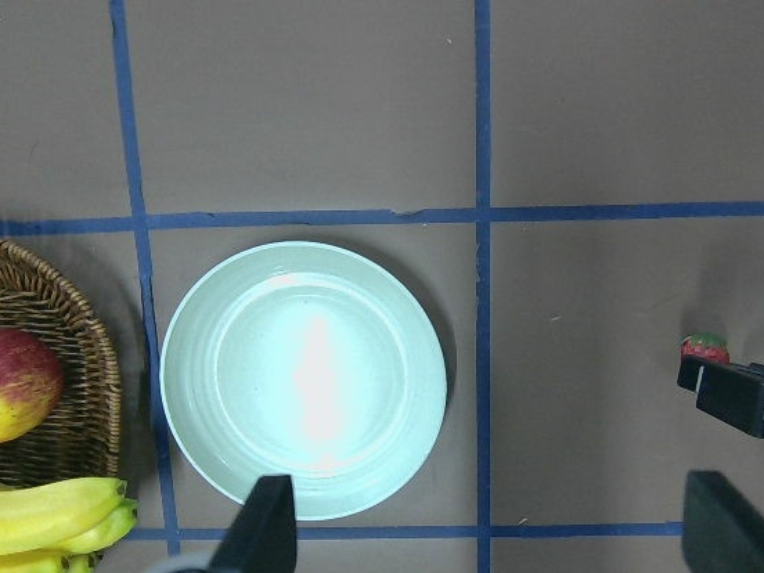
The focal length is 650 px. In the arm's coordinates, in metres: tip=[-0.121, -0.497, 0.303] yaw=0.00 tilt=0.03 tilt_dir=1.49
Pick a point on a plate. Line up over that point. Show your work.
Plate: at (302, 370)
Where the gripper would land: (466, 311)
Error right in the image: about -0.116 m
Error up in the image: about -0.040 m
Image right, in the arm's axes = (cos(yaw), sin(yaw)) = (cos(0.00), sin(0.00)) = (1.000, 0.000)
Image up, in the arm's axes = (-sin(yaw), cos(yaw)) = (0.000, 1.000)
Move = error right * image right + error up * image up = -0.116 * (1.000, 0.000) + (-0.040) * (0.000, 1.000) = (-0.116, -0.040) m
Goal = tip + move = (-0.121, -0.497) + (-0.116, -0.040) = (-0.237, -0.537) m
Length of the move = sqrt((-0.116)^2 + (-0.040)^2) = 0.123 m
Lined up already (within 0.02 m)? 0.123 >= 0.02, so no
